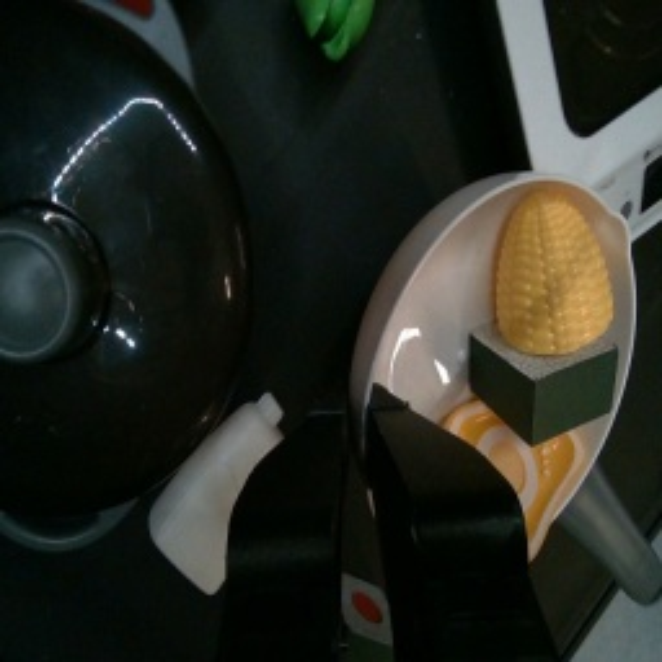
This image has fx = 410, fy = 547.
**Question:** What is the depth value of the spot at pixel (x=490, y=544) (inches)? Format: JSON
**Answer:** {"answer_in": 2.8}

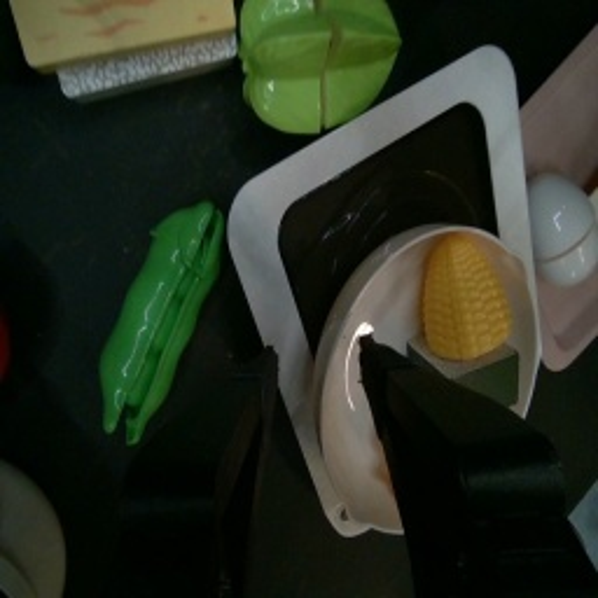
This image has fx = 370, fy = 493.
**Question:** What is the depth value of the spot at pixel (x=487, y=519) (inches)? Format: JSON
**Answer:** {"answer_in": 2.8}

